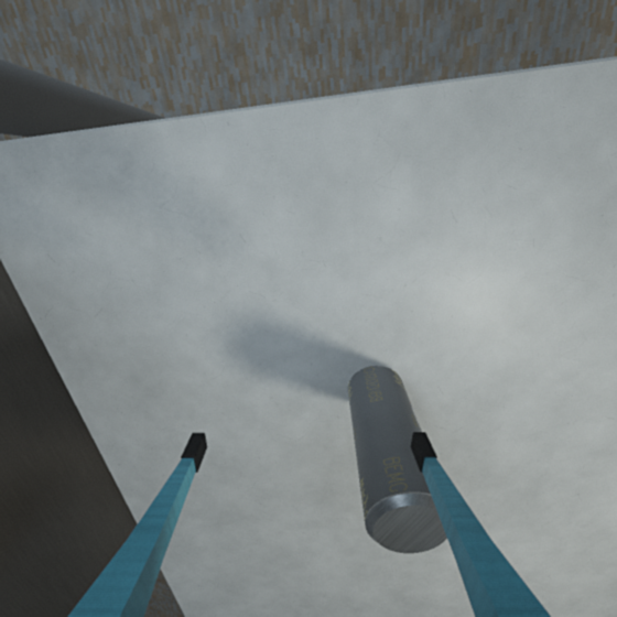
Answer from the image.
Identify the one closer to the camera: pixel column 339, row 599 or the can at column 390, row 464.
For pixel column 339, row 599 versus the can at column 390, row 464, closer to the camera is the can at column 390, row 464.
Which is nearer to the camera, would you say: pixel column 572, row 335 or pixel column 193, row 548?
Between pixel column 572, row 335 and pixel column 193, row 548, the one closer to the camera is pixel column 572, row 335.
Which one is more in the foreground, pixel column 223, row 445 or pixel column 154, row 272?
Of pixel column 223, row 445 and pixel column 154, row 272, nearest the camera position is pixel column 154, row 272.
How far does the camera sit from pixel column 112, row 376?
The distance from the camera to pixel column 112, row 376 is 309 mm.
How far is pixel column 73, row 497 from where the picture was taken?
The z-distance from the camera to pixel column 73, row 497 is 537 mm.
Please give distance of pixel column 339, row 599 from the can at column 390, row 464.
The vector from pixel column 339, row 599 to the can at column 390, row 464 has a length of 432 mm.
